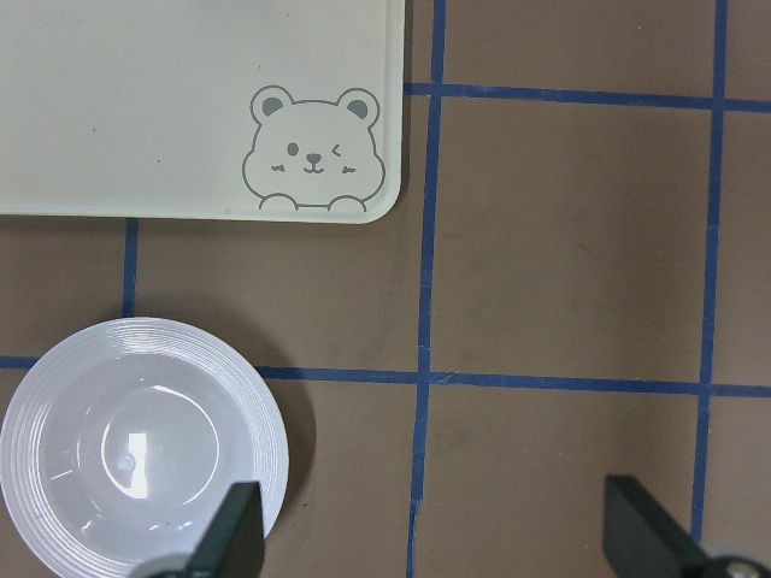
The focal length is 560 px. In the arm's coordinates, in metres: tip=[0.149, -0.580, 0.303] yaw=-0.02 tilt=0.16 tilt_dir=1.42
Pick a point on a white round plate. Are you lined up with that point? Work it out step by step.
White round plate: pixel (133, 428)
Going straight down, the gripper lands at: (397, 375)
Offset right in the image ~ -0.217 m
Offset up in the image ~ -0.037 m
Image right, in the arm's axes = (cos(yaw), sin(yaw)) = (cos(-0.02), sin(-0.02)) = (1.000, -0.020)
Image up, in the arm's axes = (-sin(yaw), cos(yaw)) = (0.020, 1.000)
Move = offset right * image right + offset up * image up = -0.217 * (1.000, -0.020) + (-0.037) * (0.020, 1.000) = (-0.218, -0.033) m
New position = tip + move = (0.149, -0.580) + (-0.218, -0.033) = (-0.069, -0.613) m
Length of the move = sqrt((-0.218)**2 + (-0.033)**2) = 0.220 m
Lined up (within 0.02 m)? 0.220 >= 0.02, so no
